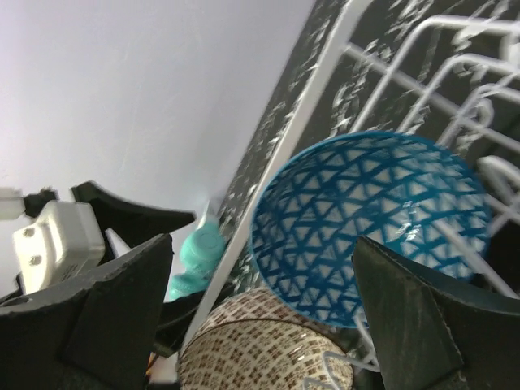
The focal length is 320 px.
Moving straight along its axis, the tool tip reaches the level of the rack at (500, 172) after 2.0 in.
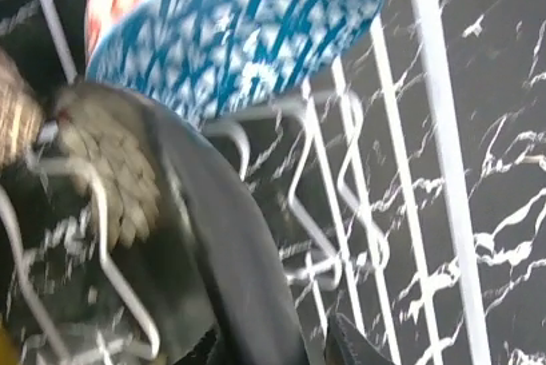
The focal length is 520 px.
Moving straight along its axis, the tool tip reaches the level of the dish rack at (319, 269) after 4.8 in.
